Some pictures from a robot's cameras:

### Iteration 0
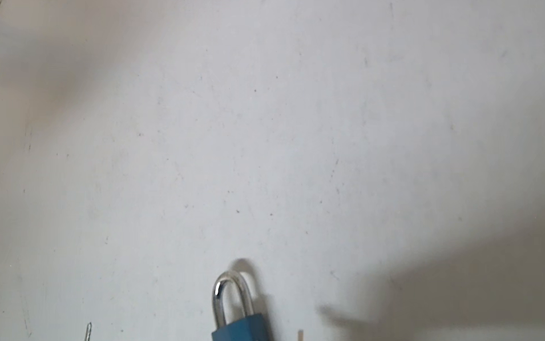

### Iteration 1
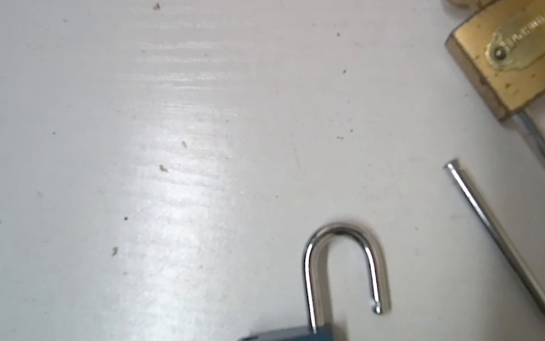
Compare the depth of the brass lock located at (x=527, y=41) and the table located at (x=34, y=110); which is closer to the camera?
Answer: The brass lock is closest.
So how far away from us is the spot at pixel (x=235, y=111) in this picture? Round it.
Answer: The camera is 11 centimetres from the spot at pixel (x=235, y=111).
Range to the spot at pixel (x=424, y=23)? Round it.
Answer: 11 centimetres from the camera.
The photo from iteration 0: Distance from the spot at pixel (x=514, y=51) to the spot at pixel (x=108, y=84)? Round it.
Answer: Close to 25 centimetres.
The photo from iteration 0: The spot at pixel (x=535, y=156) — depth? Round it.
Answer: Looks like 8 centimetres.
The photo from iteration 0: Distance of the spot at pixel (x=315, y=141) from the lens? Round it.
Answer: Close to 13 centimetres.
